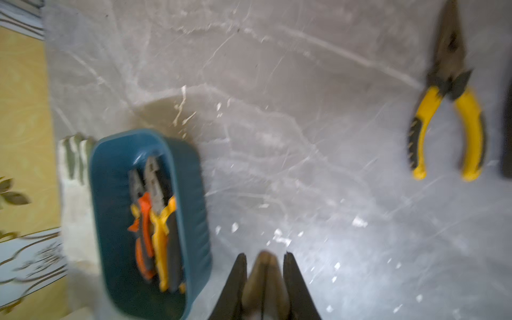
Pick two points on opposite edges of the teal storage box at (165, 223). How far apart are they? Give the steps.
Physical size ≈ 16.8 cm
Edge pixels: (96, 232), (206, 218)
Apparent size = sqrt((206 - 96)^2 + (232 - 218)^2) = 111 px
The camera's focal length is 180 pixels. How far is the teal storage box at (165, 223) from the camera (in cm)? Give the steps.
Distance from the camera = focal length * physical size / apparent size = 180 * 16.8 / 111 = 27.2 cm
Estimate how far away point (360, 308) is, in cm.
21.8
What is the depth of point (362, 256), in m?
0.21
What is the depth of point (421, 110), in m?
0.18
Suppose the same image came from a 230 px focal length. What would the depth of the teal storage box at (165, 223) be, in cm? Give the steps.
Distance from the camera = focal length * physical size / apparent size = 230 * 16.8 / 111 = 34.8 cm
